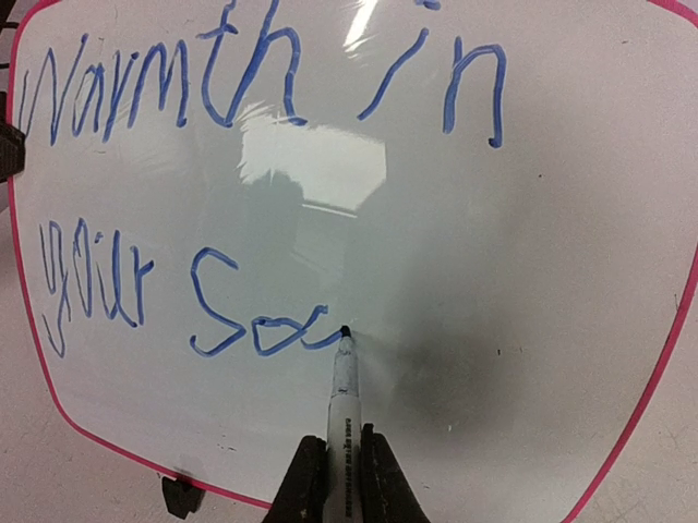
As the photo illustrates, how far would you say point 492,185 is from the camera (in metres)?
0.114

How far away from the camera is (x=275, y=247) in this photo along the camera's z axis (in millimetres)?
135

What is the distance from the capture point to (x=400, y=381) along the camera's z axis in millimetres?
142

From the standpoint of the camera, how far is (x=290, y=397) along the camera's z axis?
0.507 ft

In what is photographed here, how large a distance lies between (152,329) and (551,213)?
174 mm

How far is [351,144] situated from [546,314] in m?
0.092

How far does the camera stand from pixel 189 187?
0.445 ft

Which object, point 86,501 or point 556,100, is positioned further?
point 86,501

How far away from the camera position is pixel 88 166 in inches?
5.62

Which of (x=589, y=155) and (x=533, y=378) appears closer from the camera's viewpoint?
(x=589, y=155)

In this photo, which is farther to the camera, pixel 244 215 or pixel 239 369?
pixel 239 369

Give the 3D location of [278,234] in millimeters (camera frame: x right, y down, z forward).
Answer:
(-22, -10, 134)

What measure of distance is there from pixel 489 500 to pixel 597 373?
84 mm

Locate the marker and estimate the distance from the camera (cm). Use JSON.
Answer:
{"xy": [345, 381], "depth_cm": 11.4}

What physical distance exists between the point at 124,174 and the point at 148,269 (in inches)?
1.69

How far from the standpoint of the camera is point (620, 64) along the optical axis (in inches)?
3.59

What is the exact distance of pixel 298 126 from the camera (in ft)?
0.397

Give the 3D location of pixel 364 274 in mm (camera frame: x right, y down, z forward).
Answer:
(9, 4, 132)
